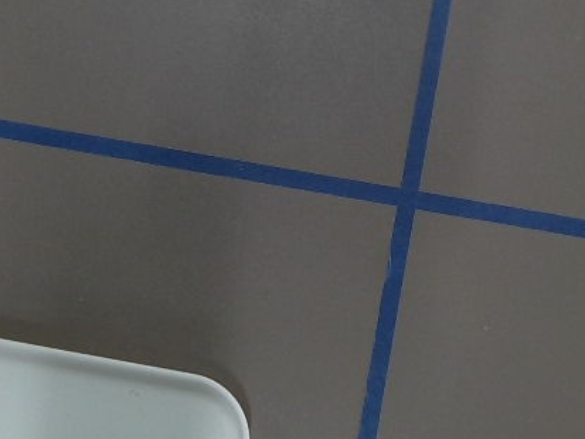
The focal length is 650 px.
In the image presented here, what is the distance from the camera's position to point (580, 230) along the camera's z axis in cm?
36.6

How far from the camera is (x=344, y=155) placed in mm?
362

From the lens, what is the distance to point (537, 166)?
367 millimetres

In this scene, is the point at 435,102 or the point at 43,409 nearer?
the point at 43,409

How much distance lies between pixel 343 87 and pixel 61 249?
0.585 ft

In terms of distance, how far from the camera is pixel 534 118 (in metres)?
0.369

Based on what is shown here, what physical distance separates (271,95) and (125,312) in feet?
0.469

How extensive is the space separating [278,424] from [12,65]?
0.245 metres

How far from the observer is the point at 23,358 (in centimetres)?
34.2

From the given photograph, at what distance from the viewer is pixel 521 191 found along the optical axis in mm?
366

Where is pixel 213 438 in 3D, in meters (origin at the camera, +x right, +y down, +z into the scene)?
(-0.043, 0.118, 0.345)

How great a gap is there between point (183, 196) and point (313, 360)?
0.114 metres

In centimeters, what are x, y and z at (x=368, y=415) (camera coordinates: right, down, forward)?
(4.1, 10.6, 35.2)

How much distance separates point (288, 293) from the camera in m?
0.355

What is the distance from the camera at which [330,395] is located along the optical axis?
1.155 feet

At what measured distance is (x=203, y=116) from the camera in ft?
1.181

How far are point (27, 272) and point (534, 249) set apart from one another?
10.91 inches

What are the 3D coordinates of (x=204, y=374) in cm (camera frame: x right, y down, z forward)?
(-4.8, 8.4, 35.0)

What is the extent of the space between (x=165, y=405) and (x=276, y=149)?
152 millimetres
